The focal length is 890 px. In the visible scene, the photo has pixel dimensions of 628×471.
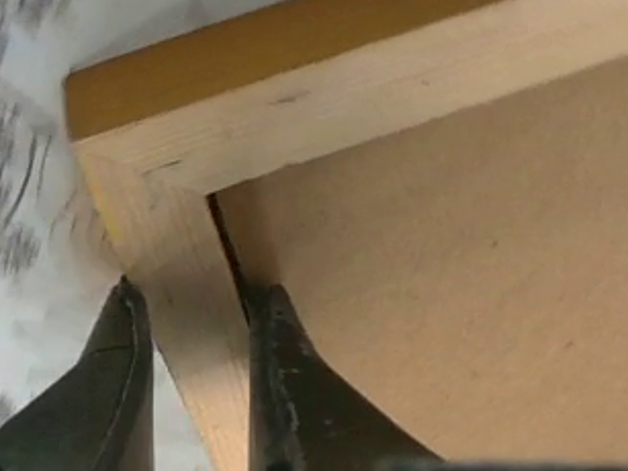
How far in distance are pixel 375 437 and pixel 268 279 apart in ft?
0.241

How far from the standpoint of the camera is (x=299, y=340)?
114mm

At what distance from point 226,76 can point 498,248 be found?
67 millimetres

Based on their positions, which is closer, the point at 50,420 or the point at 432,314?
the point at 50,420

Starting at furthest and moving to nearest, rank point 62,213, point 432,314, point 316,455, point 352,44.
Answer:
point 432,314 > point 62,213 > point 352,44 > point 316,455

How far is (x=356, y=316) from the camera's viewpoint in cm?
16.6

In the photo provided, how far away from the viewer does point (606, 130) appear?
153 millimetres

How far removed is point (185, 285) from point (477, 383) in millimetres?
75

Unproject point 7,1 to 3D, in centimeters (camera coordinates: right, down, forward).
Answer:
(-4.4, -3.3, 12.0)

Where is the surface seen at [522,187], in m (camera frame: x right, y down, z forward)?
(0.035, -0.008, 0.157)

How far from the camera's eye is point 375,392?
0.587 feet

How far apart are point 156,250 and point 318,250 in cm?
3.4

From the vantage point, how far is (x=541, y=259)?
0.168 metres

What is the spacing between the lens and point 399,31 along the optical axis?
12.1 cm

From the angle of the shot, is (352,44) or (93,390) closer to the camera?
(93,390)

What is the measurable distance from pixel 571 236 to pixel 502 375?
3.5cm

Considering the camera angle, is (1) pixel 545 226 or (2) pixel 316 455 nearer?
(2) pixel 316 455

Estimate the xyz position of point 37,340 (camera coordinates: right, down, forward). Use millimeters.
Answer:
(-51, 20, 160)

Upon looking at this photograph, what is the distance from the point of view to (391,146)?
145mm

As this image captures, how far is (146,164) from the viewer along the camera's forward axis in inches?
4.81

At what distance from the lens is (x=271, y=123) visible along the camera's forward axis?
4.83 inches

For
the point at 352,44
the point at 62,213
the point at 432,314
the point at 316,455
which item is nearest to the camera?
the point at 316,455
